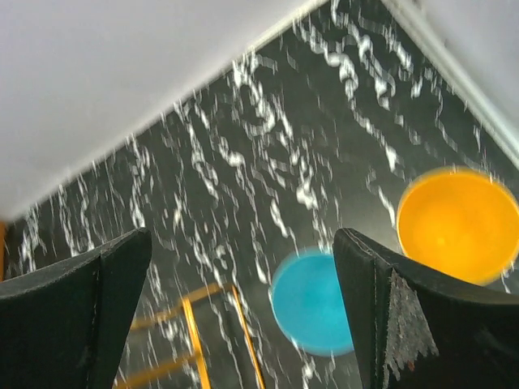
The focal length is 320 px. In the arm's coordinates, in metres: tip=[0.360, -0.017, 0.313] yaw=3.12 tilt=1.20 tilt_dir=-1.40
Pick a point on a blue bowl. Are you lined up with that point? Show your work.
Blue bowl: pixel (312, 304)
Where the gripper would land if lowered straight down: (322, 257)
Gap right in the picture ≈ -0.023 m
Gap up in the picture ≈ -0.042 m
Picture right, in the arm's axes = (cos(yaw), sin(yaw)) = (cos(3.12), sin(3.12)) = (-1.000, 0.022)
Picture up, in the arm's axes = (-sin(yaw), cos(yaw)) = (-0.022, -1.000)
Move = gap right × picture right + gap up × picture up = -0.023 × (-1.000, 0.022) + (-0.042) × (-0.022, -1.000) = (0.024, 0.041) m
Goal = tip + move = (0.360, -0.017) + (0.024, 0.041) = (0.384, 0.024) m
Length of the move = √(0.024² + 0.041²) = 0.048 m
Lined up (within 0.02 m)? 0.048 ≥ 0.02, so no
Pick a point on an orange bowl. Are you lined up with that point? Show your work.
Orange bowl: pixel (458, 223)
Where the gripper would land if lowered straight down: (322, 257)
Gap right in the picture ≈ 0.117 m
Gap up in the picture ≈ 0.034 m
Picture right, in the arm's axes = (cos(yaw), sin(yaw)) = (cos(3.12), sin(3.12)) = (-1.000, 0.022)
Picture up, in the arm's axes = (-sin(yaw), cos(yaw)) = (-0.022, -1.000)
Move = gap right × picture right + gap up × picture up = 0.117 × (-1.000, 0.022) + 0.034 × (-0.022, -1.000) = (-0.118, -0.031) m
Goal = tip + move = (0.360, -0.017) + (-0.118, -0.031) = (0.242, -0.048) m
Length of the move = √((-0.118)² + (-0.031)²) = 0.122 m
Lined up (within 0.02 m)? 0.122 ≥ 0.02, so no
